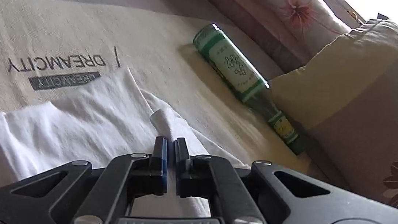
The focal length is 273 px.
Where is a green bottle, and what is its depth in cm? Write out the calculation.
Pixel: (237, 78)
Opposite edges: (239, 100), (265, 79)
Span in the image = √((265 - 239)² + (100 - 79)²) = 33 px
Actual span ≈ 4.9 cm
Distance from the camera = focal length · actual span / span in the image = 273 · 4.9 / 33 = 40.5 cm
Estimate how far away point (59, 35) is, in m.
0.261
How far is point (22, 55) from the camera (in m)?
0.213
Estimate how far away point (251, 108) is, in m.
0.390
